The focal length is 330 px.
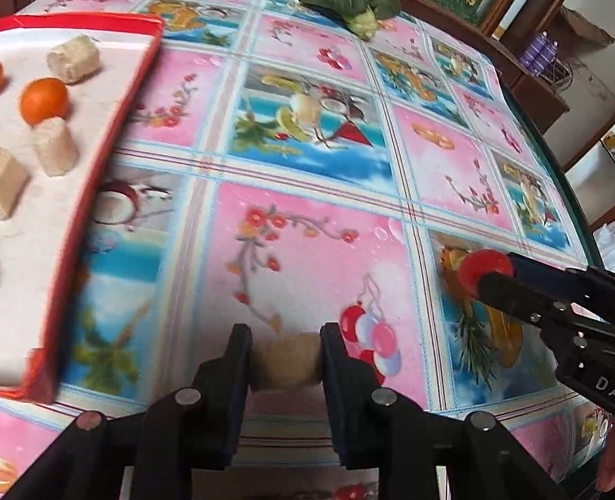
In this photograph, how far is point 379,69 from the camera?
33.9 centimetres

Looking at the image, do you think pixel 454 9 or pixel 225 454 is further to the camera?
pixel 454 9

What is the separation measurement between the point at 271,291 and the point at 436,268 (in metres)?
0.11

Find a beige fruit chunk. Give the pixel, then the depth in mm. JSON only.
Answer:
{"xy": [285, 362], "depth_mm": 102}

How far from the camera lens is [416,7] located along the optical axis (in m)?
0.99

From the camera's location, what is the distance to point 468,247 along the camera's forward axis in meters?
0.23

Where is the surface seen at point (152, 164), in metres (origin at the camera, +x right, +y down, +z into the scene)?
(-0.090, -0.050, 0.173)

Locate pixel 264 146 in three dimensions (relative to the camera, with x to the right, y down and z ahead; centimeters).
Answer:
(-2.8, -6.8, 21.0)

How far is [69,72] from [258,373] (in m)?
0.23

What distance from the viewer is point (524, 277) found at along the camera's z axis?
0.17 meters

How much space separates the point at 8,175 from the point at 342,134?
22.7 cm

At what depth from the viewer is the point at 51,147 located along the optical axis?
0.418 feet

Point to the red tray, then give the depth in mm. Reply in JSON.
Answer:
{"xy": [103, 157], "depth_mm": 138}

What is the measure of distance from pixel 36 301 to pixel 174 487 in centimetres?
12.0

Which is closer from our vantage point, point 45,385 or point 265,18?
point 45,385

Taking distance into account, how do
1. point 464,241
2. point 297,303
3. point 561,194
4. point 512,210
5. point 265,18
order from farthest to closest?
point 561,194, point 265,18, point 512,210, point 464,241, point 297,303

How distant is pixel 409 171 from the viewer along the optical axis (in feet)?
0.82

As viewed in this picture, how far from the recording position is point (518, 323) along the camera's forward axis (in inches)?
8.41

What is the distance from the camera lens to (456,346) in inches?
7.17
